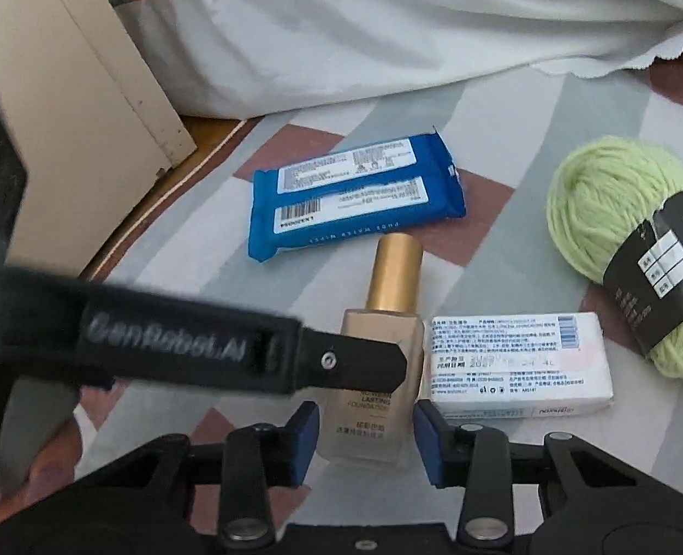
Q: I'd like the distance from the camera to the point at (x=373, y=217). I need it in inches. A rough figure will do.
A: approximately 9 inches
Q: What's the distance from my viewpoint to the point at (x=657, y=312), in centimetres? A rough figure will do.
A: approximately 13 centimetres
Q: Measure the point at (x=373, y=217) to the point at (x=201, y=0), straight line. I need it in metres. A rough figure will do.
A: approximately 0.26 metres
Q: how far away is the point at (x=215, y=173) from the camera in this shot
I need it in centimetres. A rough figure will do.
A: approximately 32 centimetres
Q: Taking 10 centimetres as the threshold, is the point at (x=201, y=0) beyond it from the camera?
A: yes
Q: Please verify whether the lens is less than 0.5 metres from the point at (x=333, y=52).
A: yes
